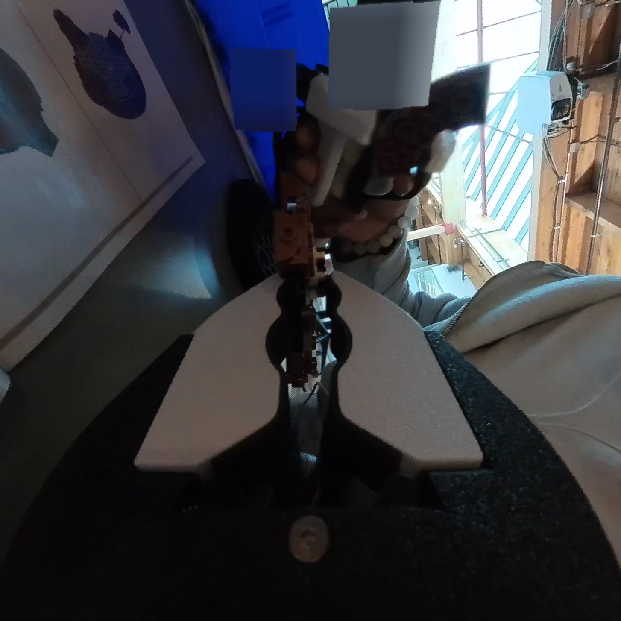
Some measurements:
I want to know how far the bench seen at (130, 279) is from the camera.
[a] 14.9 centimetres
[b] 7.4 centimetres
a
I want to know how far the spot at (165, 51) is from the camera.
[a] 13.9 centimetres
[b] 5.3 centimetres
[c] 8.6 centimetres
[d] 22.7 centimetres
d
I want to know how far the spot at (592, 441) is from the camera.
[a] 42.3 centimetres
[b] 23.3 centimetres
b
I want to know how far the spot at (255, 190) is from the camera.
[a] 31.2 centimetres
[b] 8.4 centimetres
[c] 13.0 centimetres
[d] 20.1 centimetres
a
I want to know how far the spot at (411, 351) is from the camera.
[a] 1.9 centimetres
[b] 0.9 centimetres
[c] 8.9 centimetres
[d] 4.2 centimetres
c
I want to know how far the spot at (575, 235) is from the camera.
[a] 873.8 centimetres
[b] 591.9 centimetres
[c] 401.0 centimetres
c
